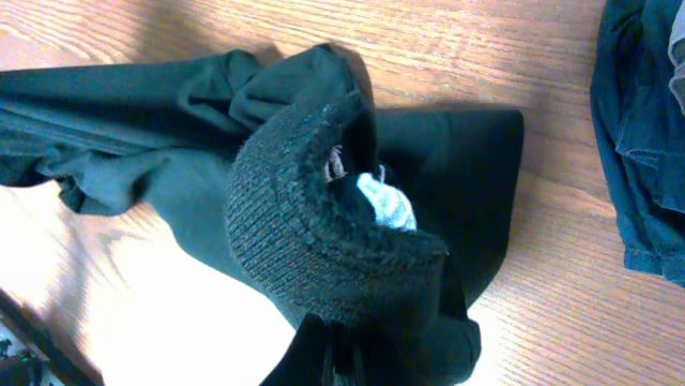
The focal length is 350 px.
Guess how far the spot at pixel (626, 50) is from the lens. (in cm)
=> 22.0 centimeters
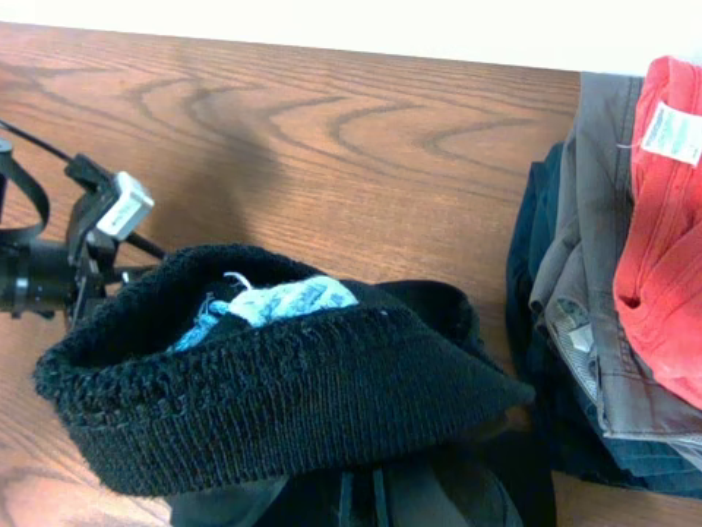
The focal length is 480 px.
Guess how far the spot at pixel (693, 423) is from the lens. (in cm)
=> 27.4 centimeters
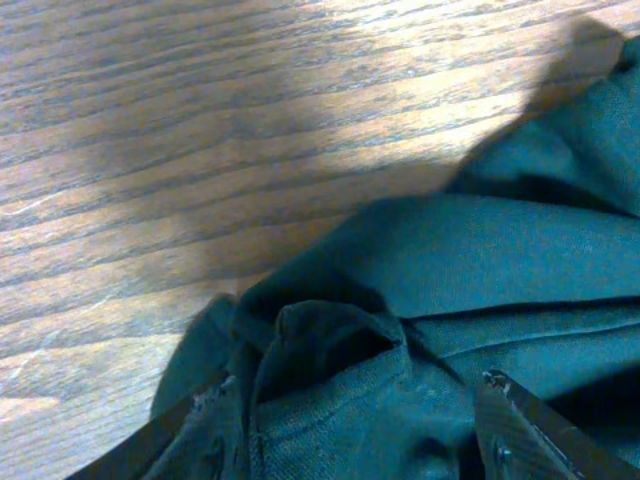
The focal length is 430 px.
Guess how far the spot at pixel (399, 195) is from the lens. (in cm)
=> 16.8 centimeters
